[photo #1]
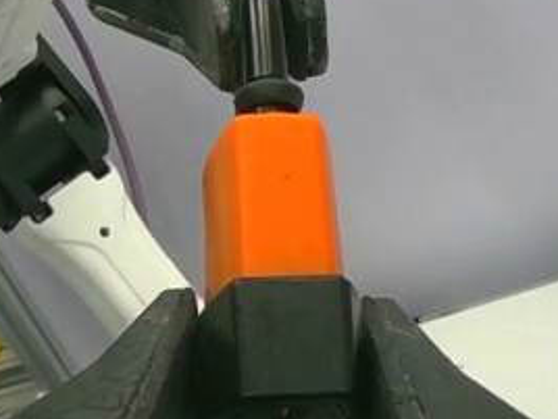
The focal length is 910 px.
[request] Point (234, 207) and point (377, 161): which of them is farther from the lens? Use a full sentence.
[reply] In terms of distance to the camera, between point (234, 207) and point (377, 161) the larger belongs to point (377, 161).
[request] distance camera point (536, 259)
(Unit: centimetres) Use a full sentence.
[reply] The depth at point (536, 259) is 86.6 centimetres.
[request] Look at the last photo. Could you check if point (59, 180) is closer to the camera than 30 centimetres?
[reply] no
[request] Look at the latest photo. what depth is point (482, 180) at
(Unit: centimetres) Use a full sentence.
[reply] The distance from the camera to point (482, 180) comes out to 82.2 centimetres.
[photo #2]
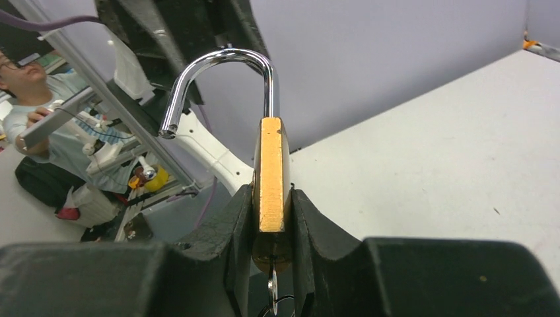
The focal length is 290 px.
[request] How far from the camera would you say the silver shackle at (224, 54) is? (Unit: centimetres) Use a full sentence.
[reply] Judging by eye, the silver shackle at (224, 54) is 17.1 centimetres from the camera.
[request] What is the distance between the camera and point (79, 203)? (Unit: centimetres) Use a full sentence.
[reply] Judging by eye, point (79, 203) is 227.8 centimetres from the camera.
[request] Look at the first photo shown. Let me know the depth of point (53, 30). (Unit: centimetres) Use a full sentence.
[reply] Point (53, 30) is at a depth of 74.8 centimetres.
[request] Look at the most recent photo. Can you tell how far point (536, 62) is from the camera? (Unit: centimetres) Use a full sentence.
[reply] Along the camera's viewing axis, point (536, 62) is 69.5 centimetres out.
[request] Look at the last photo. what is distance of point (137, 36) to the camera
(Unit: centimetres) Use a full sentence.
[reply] From the lens, point (137, 36) is about 18.7 centimetres away.
